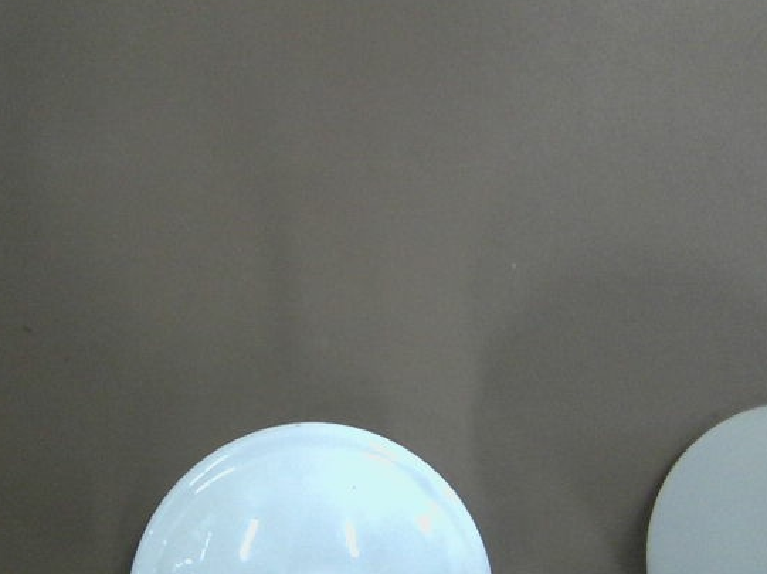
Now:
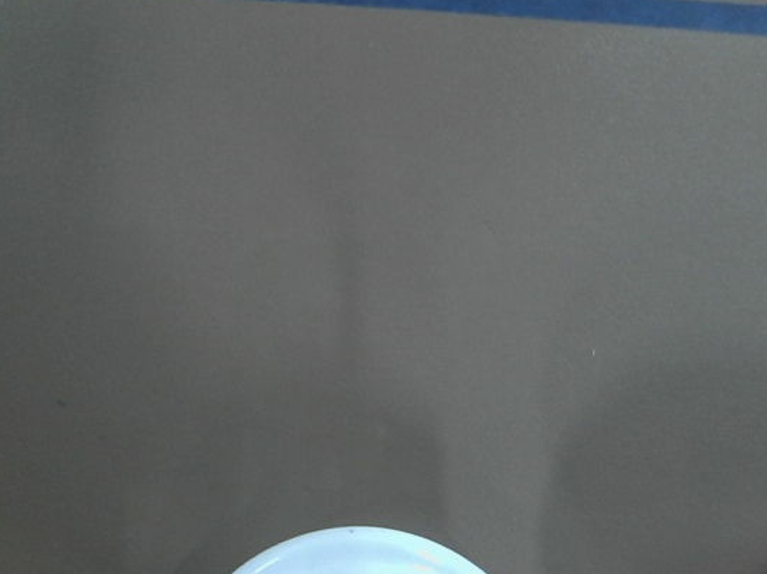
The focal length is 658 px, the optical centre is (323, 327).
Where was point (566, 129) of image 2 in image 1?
[483, 64]
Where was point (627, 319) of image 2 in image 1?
[543, 234]
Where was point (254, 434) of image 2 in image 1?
[208, 351]
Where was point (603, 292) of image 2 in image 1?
[521, 210]
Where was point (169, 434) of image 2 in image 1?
[129, 354]
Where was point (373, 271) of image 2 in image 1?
[312, 198]
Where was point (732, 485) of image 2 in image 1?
[640, 379]
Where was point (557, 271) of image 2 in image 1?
[479, 193]
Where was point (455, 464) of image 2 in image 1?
[393, 370]
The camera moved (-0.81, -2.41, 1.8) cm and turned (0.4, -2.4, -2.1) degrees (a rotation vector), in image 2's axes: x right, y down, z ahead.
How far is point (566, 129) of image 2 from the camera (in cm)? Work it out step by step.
Match in image 1: (483, 64)
Lens distortion: small
Without the rotation = (483, 64) rotated by (-0.4, 2.4, 2.1) degrees = (522, 73)
Disparity in y = 73 - 129 = -56 px
Pixels from centre = 73 - 327 = -254 px
Depth = (focal length × move down - pixels from centre × move ahead) / disparity = (658 × (-2.41) - (-254) × 1.8) / (-56) = (-1585.78 - (-457.2)) / (-56) = -1128.58 / (-56) = 20.2 cm
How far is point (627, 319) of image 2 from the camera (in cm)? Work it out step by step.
Match in image 1: (543, 234)
Lens distortion: small
Without the rotation = (543, 234) rotated by (-0.4, 2.4, 2.1) degrees = (577, 246)
Disparity in y = 246 - 319 = -73 px
Pixels from centre = 246 - 327 = -81 px
Depth = (focal length × move down - pixels from centre × move ahead) / disparity = (658 × (-2.41) - (-81) × 1.8) / (-73) = (-1585.78 - (-145.8)) / (-73) = -1439.98 / (-73) = 19.7 cm
